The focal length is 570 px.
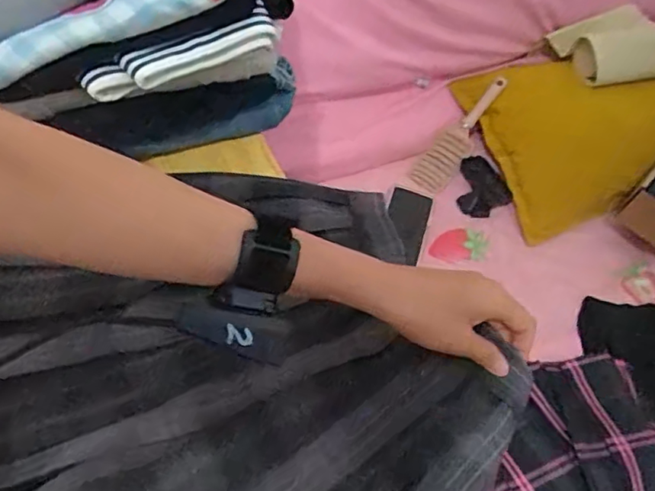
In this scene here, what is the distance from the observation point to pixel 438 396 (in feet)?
1.346

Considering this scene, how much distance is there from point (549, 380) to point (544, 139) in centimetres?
46.6

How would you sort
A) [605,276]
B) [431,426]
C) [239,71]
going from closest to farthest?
[431,426], [239,71], [605,276]

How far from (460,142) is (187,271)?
0.782m

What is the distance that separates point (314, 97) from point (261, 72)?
376 mm

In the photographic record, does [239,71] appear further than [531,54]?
No

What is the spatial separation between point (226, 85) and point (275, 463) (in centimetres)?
37.2

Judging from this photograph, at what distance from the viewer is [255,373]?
1.459 feet

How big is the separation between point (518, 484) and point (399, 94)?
640mm

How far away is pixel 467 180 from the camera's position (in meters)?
1.012

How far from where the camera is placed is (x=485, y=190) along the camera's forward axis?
100.1 cm

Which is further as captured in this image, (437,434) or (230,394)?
(230,394)

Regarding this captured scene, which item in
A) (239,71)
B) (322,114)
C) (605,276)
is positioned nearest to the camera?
(239,71)

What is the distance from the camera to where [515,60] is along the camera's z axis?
104.3 cm

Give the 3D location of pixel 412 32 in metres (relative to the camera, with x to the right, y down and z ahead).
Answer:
(0.142, -0.355, 0.947)

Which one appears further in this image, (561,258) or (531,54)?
(531,54)

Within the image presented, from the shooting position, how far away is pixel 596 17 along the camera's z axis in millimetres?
993

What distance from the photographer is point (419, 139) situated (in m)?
1.009

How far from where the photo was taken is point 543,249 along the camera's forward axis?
905 mm

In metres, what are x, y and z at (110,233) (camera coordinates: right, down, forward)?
(-0.114, -0.006, 0.299)

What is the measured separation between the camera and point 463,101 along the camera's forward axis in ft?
3.303

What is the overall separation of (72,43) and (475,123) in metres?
0.735

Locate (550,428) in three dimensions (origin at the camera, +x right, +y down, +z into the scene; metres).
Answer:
(0.269, 0.221, 0.685)
